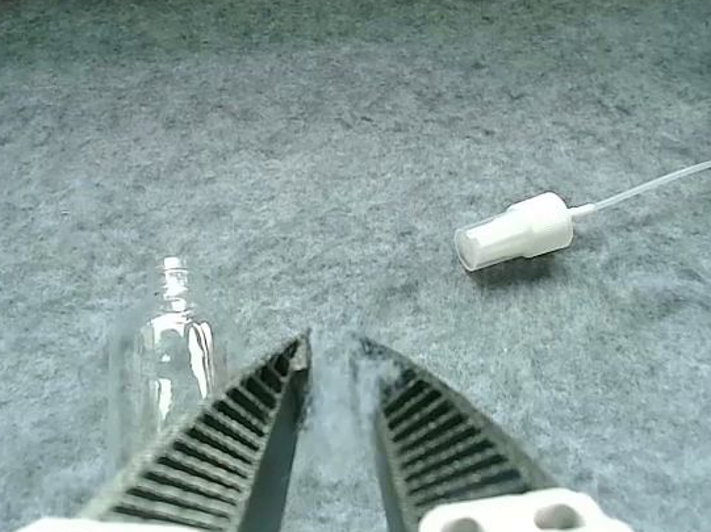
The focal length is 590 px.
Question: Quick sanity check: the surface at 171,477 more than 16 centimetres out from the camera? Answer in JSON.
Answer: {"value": false}

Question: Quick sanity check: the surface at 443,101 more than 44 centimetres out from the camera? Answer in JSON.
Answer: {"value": false}

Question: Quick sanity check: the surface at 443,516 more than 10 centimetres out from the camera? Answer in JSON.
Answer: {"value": false}

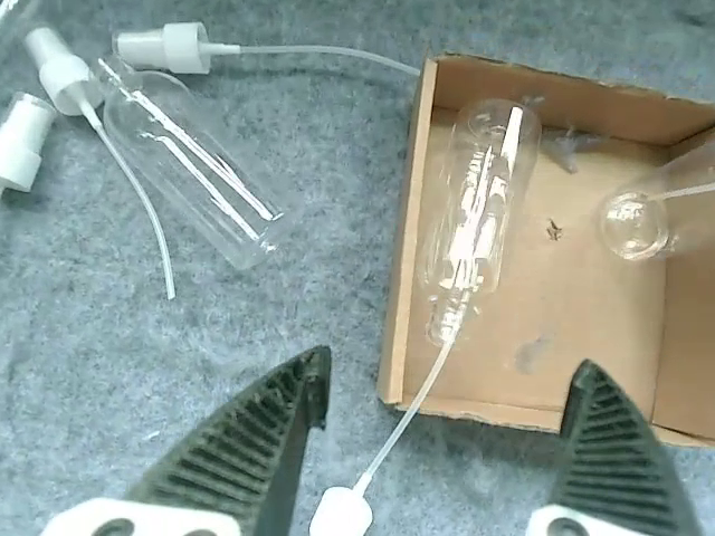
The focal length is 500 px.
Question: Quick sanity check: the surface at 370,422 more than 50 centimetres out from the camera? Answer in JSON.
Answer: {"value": false}

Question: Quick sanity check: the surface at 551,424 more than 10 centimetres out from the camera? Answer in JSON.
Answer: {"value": true}

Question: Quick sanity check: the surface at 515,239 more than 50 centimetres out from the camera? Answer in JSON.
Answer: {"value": false}

